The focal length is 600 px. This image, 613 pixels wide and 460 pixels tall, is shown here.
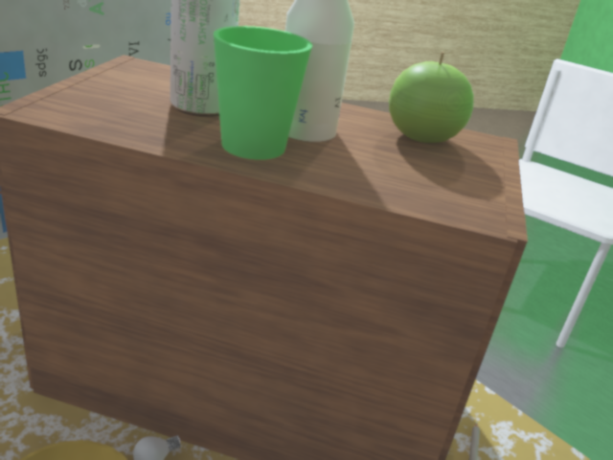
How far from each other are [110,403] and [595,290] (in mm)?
2327

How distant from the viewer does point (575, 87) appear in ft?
7.00

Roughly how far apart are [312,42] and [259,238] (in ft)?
0.49

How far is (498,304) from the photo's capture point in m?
0.41

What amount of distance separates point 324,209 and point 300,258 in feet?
0.15

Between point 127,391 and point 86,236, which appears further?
point 127,391

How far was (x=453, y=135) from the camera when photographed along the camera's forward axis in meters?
0.50

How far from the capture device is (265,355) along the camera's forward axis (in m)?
0.49

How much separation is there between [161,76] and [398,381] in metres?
0.36

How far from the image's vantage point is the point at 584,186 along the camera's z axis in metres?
2.19

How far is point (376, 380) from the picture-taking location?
46.9 cm

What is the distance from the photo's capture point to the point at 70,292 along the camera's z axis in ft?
1.69

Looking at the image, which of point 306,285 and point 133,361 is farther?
point 133,361

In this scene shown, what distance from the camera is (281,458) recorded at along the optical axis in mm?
542

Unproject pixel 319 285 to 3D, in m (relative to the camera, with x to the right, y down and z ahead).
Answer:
(0.010, 0.040, 0.440)

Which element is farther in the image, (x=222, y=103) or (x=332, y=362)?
(x=332, y=362)

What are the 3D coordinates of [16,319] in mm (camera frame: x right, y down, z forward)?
(-328, 102, 679)
